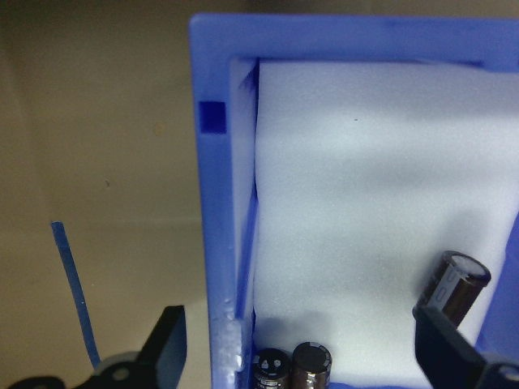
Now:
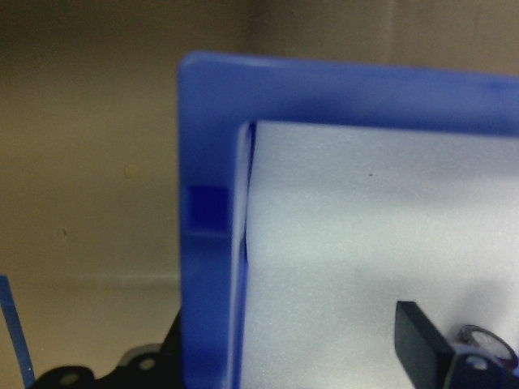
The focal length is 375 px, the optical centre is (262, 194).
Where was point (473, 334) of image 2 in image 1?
[453, 257]
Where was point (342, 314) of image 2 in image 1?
[340, 243]
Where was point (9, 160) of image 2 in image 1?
[61, 124]
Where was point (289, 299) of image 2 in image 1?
[294, 231]
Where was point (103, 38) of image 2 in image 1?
[132, 16]
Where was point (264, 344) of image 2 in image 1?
[275, 272]
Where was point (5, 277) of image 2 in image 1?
[60, 223]
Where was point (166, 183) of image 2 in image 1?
[188, 138]
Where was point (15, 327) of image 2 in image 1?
[70, 265]
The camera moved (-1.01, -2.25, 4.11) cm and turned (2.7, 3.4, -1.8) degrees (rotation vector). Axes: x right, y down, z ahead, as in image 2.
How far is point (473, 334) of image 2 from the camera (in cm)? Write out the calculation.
Same point in image 1: (453, 257)
Lens distortion: small
Without the rotation = (453, 257) rotated by (-2.7, -3.4, 1.8) degrees = (425, 279)
Shift in y = 279 − 334 = -55 px
Pixels from centre = 279 − 194 = 85 px
Depth = (focal length × move down − pixels from centre × move ahead) / shift = (375 × (-2.25) − 85 × 4.11) / (-55) = (-843.75 − 349.35) / (-55) = -1193.1 / (-55) = 21.7 cm
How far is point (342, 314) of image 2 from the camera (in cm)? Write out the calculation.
Same point in image 1: (340, 243)
Lens distortion: small
Without the rotation = (340, 243) rotated by (-2.7, -3.4, 1.8) degrees = (316, 263)
Shift in y = 263 − 314 = -51 px
Pixels from centre = 263 − 194 = 69 px
Depth = (focal length × move down − pixels from centre × move ahead) / shift = (375 × (-2.25) − 69 × 4.11) / (-51) = (-843.75 − 283.59) / (-51) = -1127.34 / (-51) = 22.1 cm
